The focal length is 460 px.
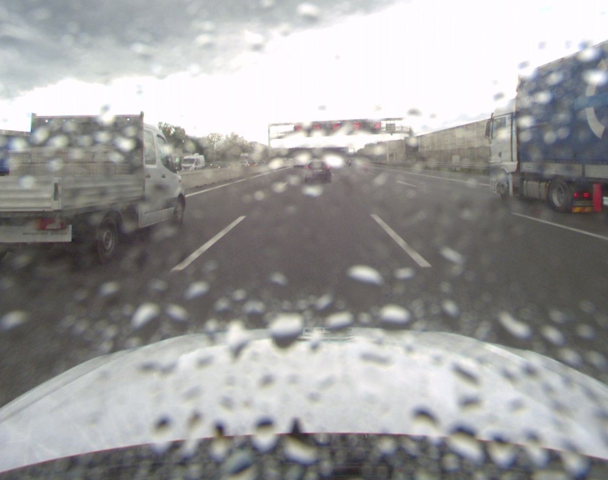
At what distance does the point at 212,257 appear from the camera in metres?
7.32

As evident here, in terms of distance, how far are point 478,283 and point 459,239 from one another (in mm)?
2938

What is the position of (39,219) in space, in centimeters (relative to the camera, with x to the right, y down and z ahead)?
(-293, -24, 515)

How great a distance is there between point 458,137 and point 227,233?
193 feet

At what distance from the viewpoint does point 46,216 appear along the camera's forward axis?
5265mm

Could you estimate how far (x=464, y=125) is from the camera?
194 feet

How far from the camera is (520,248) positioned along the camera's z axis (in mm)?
7626

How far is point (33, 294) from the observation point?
17.3 ft

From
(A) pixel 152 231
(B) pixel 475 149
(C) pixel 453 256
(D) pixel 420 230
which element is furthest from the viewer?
(B) pixel 475 149

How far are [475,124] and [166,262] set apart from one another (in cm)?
5512

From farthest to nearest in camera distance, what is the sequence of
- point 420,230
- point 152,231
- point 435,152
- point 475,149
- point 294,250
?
point 435,152 > point 475,149 > point 420,230 > point 152,231 > point 294,250

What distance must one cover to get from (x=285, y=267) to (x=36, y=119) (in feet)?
13.3

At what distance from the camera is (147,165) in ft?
27.6

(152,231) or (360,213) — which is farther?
(360,213)

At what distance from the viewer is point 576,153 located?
436 inches

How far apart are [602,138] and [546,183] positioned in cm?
280

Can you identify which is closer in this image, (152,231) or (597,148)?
(152,231)

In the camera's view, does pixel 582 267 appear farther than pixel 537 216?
No

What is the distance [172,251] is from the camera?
794 cm

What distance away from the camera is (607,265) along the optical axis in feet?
21.1

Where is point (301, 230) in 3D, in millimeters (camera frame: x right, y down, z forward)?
(-54, -210, 9745)

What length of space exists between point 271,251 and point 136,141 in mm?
3136

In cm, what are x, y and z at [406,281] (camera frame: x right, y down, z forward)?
(126, 48, 590)
